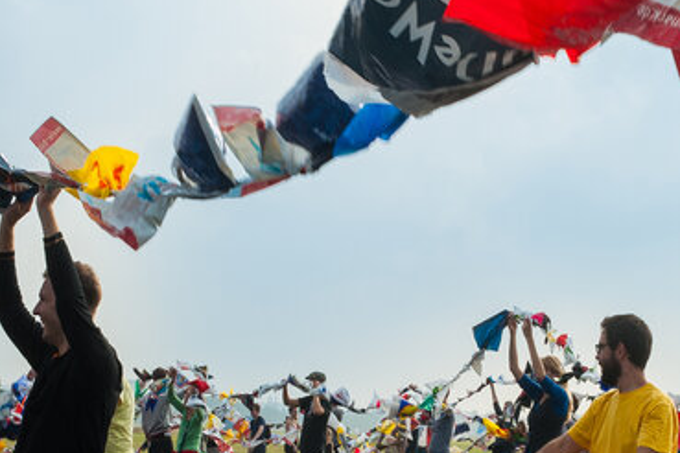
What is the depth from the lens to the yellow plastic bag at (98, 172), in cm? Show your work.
Edges: (85, 193), (129, 149)
Physical size across the line of sight ≈ 24.2 cm
Apparent size = √((129 - 85)² + (193 - 149)²) = 62 px
Focal length ≈ 1010 px
Distance = focal length × physical size / apparent size = 1010 × 24.2 / 62 = 394.2 cm
